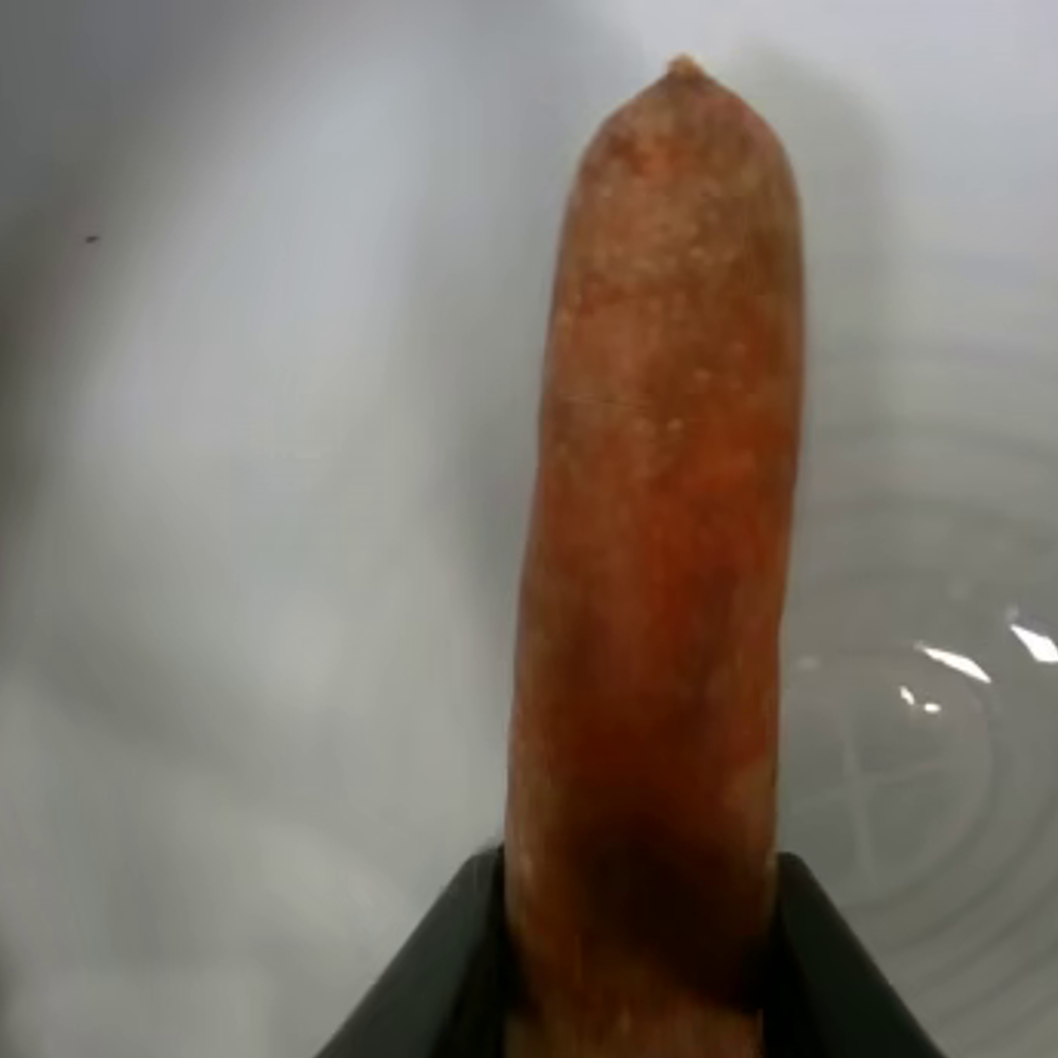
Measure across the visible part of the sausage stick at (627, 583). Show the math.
Real size: about 2.0 cm
Endpoints: (523, 578), (781, 592)
Size in the image = sqrt((781 - 523)^2 + (592 - 578)^2) = 258 px
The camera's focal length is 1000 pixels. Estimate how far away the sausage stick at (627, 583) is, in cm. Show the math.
Distance from the camera = focal length * real size / size in the image = 1000 * 2.0 / 258 = 7.8 cm
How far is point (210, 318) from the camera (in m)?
0.078
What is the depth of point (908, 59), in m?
0.081
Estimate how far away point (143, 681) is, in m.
0.089
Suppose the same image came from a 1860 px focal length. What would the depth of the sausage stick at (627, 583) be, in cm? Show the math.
Distance from the camera = focal length * real size / size in the image = 1860 * 2.0 / 258 = 14.4 cm
